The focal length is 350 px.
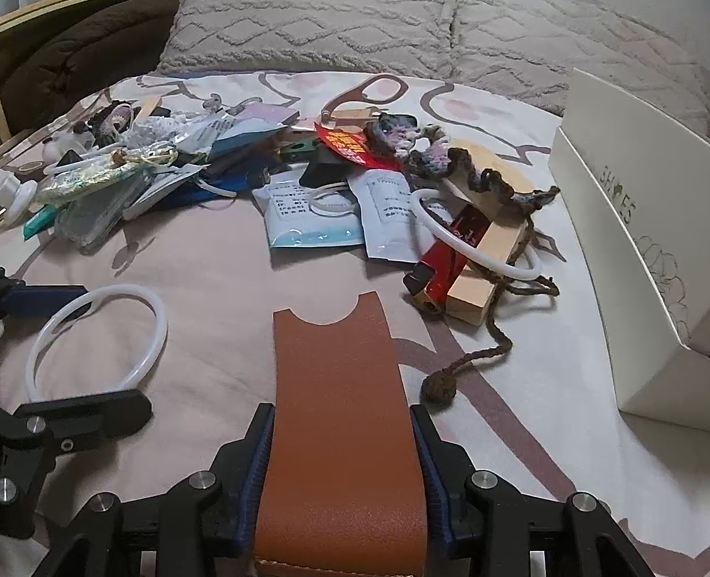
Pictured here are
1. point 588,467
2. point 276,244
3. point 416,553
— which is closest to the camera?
point 416,553

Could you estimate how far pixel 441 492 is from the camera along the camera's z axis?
0.071m

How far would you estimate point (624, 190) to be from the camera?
0.157m

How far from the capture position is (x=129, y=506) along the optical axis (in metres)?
0.060

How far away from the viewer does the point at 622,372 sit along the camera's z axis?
0.419ft

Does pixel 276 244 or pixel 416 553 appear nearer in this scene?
pixel 416 553

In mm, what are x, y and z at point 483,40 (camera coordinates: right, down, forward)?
(269, -525, 559)

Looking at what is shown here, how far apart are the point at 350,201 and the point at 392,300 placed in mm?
80

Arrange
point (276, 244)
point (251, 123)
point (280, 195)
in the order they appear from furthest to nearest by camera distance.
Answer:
point (251, 123) > point (280, 195) > point (276, 244)

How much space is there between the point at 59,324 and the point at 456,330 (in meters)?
0.198

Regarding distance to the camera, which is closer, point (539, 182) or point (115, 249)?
point (115, 249)

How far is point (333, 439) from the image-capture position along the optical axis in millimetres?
94

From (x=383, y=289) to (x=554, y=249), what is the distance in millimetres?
129

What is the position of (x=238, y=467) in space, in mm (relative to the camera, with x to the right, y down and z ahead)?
(-30, 46, 78)

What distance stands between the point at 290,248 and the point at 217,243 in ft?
0.141

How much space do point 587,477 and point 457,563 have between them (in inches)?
2.40

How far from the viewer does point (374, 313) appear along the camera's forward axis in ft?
0.470

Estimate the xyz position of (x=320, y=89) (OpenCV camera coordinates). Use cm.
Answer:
(-4.4, -27.1, 41.8)

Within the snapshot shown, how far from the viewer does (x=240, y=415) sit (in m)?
0.111

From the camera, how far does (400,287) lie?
16.2cm

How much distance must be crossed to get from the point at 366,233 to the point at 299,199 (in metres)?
0.053

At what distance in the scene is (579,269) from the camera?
0.635 feet

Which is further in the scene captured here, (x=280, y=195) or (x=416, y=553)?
(x=280, y=195)
